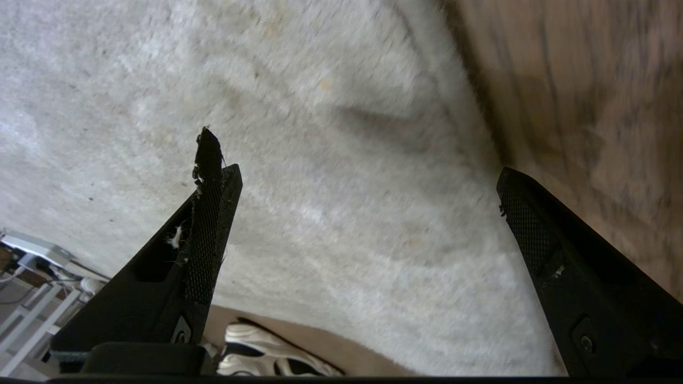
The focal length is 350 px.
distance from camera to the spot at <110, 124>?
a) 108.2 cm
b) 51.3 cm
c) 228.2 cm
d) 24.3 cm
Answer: d)
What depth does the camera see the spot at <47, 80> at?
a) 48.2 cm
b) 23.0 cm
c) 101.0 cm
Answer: b)
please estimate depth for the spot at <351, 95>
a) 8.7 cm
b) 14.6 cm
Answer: b)
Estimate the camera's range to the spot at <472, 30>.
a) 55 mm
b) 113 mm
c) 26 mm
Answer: b)
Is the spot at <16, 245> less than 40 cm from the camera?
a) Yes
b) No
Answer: b)
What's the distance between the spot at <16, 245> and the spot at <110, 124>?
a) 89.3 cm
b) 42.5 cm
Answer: a)
